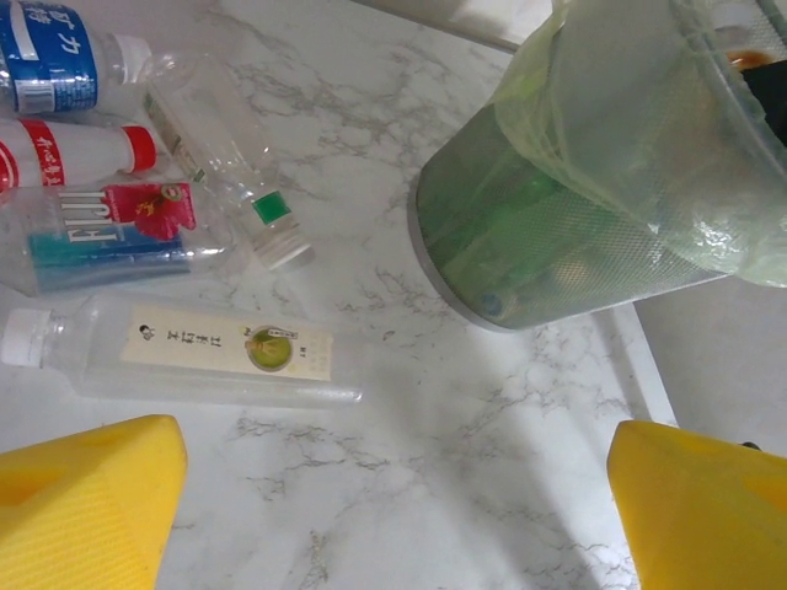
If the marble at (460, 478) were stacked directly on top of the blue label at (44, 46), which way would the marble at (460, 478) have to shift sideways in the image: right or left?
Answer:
Left.
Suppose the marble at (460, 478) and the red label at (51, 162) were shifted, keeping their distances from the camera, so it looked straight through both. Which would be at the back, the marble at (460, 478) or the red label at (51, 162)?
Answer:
The marble.
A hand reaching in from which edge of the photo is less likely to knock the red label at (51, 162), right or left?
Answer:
Right.
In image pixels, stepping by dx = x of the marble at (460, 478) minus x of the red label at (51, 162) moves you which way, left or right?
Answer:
Right.
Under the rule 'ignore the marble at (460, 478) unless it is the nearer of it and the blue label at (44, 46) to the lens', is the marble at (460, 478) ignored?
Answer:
Yes.
